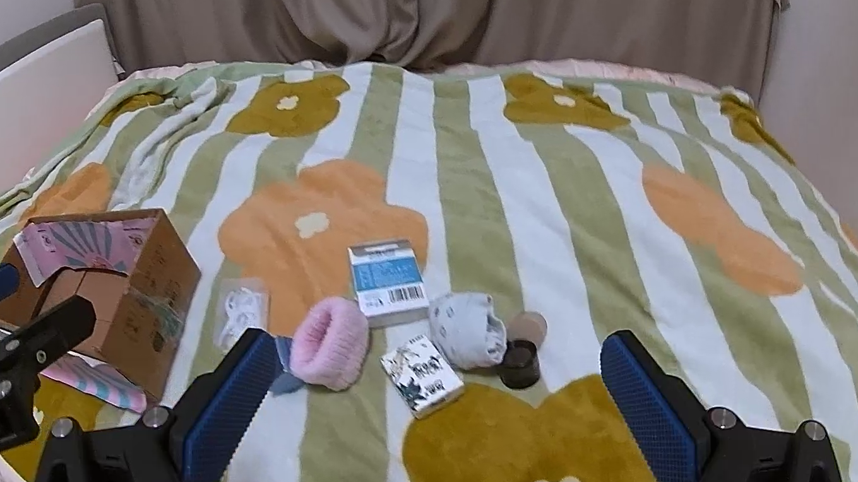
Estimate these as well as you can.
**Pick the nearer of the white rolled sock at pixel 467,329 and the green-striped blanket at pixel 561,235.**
white rolled sock

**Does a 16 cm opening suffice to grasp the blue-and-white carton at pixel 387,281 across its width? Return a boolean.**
True

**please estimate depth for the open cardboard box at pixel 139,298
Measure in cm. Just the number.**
27.0

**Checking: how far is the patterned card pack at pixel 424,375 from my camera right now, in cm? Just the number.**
30.0

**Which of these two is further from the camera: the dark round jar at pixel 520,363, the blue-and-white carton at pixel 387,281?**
blue-and-white carton

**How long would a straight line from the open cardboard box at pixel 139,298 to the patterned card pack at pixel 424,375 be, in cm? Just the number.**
26.5

